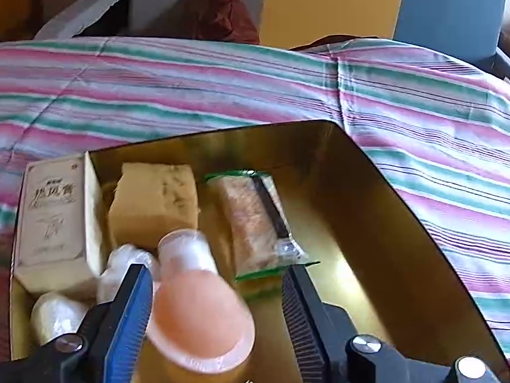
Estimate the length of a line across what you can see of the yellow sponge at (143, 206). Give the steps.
Real size ≈ 6.1 cm
Edge pixels: (111, 205), (198, 209)
Size in pixels = √((198 - 111)² + (209 - 205)²) = 87 px
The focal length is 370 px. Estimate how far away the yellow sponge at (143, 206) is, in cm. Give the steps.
Depth = focal length × real size / size in pixels = 370 × 6.1 / 87 = 25.9 cm
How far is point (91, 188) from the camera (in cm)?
25.1
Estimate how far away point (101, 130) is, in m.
0.38
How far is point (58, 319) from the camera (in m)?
0.19
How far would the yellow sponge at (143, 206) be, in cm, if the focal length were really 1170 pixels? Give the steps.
Depth = focal length × real size / size in pixels = 1170 × 6.1 / 87 = 82.0 cm
